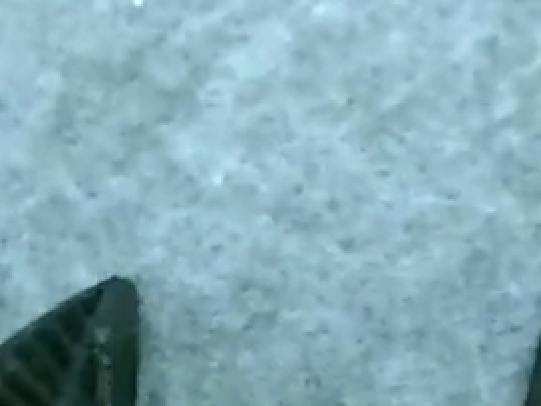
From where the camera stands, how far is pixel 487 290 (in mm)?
154

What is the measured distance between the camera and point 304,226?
0.15 metres

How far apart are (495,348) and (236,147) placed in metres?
0.06

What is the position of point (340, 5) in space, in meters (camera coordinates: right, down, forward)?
(0.011, -0.031, 0.143)

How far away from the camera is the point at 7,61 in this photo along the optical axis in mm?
148

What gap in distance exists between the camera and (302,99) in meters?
0.15

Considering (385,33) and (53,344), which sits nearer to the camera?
(53,344)

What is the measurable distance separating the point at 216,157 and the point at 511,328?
57 mm

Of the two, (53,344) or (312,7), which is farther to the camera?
(312,7)

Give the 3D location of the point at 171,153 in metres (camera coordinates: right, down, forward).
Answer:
(-0.016, -0.008, 0.151)

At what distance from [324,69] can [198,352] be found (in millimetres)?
54

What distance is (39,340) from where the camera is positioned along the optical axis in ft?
0.37

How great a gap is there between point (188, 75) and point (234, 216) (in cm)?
2.5

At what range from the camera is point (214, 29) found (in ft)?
0.47

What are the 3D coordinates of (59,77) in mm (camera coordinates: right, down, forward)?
(-35, -21, 148)

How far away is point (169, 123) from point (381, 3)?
3.9cm

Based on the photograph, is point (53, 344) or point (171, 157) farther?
point (171, 157)

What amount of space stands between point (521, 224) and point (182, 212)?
0.06 metres

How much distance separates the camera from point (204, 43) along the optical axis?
14.5 cm

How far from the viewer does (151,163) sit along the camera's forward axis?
15.1 cm

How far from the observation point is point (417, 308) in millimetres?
156
